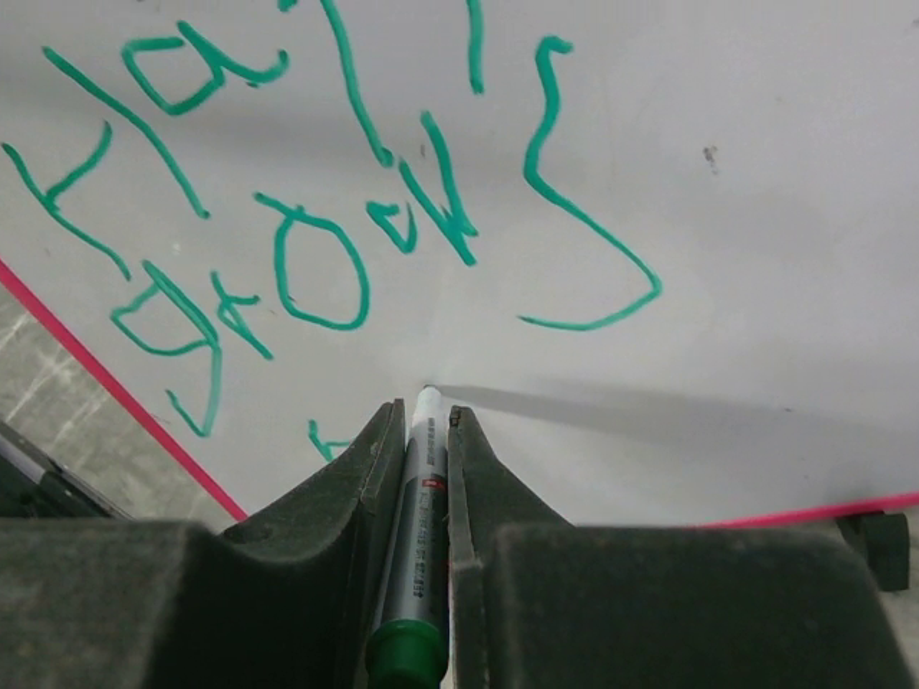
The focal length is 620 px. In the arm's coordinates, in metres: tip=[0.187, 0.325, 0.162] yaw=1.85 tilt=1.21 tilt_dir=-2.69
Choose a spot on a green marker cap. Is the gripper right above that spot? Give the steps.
Green marker cap: at (404, 653)
Where the gripper would land: (524, 455)
Offset right in the picture ≈ 0.026 m, after correcting for the viewing angle (in raw pixels, the point is left of the landing spot)
Offset up in the picture ≈ -0.041 m
Picture right, in the arm's axes = (cos(yaw), sin(yaw)) = (cos(1.85), sin(1.85)) = (-0.276, 0.961)
Picture up, in the arm's axes = (-sin(yaw), cos(yaw)) = (-0.961, -0.276)
Move = offset right * picture right + offset up * picture up = 0.026 * (-0.276, 0.961) + (-0.041) * (-0.961, -0.276) = (0.032, 0.036) m
New position = tip + move = (0.187, 0.325) + (0.032, 0.036) = (0.219, 0.361) m
Distance to move = sqrt(0.032^2 + 0.036^2) = 0.048 m
Lined up (within 0.02 m)? 0.048 >= 0.02, so no
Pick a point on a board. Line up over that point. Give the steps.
Board: at (658, 218)
Where the gripper would land: (524, 455)
Offset right in the picture ≈ 0.056 m
Offset up in the picture ≈ 0.050 m
Picture right, in the arm's axes = (cos(yaw), sin(yaw)) = (cos(1.85), sin(1.85)) = (-0.276, 0.961)
Picture up, in the arm's axes = (-sin(yaw), cos(yaw)) = (-0.961, -0.276)
Move = offset right * picture right + offset up * picture up = 0.056 * (-0.276, 0.961) + 0.050 * (-0.961, -0.276) = (-0.064, 0.040) m
New position = tip + move = (0.187, 0.325) + (-0.064, 0.040) = (0.123, 0.365) m
Distance to move = sqrt((-0.064)^2 + 0.040^2) = 0.075 m
Lined up to begin with (within 0.02 m)? 0.075 >= 0.02, so no
